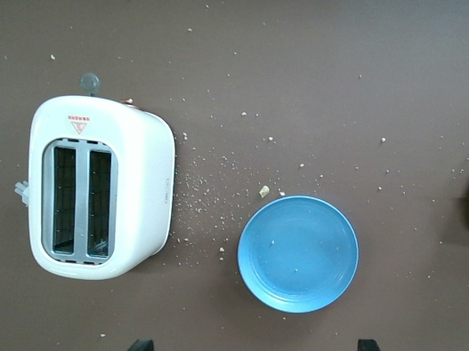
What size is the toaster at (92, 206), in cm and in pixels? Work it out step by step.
Real size ≈ 21.6 cm
Opposite edges: (88, 279), (100, 98)
Apparent size = √((100 − 88)² + (279 − 98)²) = 181 px
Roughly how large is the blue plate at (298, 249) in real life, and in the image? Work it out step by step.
Real size ≈ 19.7 cm
Opposite edges: (238, 254), (358, 254)
Apparent size = 358 − 238 = 120 px
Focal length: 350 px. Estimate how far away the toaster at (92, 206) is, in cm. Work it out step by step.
Depth = focal length × real size ÷ apparent size = 350 × 21.6 ÷ 181 = 41.8 cm
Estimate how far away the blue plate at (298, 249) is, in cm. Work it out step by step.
Depth = focal length × real size ÷ apparent size = 350 × 19.7 ÷ 120 = 57.5 cm
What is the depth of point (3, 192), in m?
0.56
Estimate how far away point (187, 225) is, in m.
0.57
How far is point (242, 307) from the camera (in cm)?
59.9
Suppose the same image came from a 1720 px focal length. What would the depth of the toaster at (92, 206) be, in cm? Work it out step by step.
Depth = focal length × real size ÷ apparent size = 1720 × 21.6 ÷ 181 = 205.3 cm
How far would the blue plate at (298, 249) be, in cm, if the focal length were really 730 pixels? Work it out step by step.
Depth = focal length × real size ÷ apparent size = 730 × 19.7 ÷ 120 = 119.8 cm
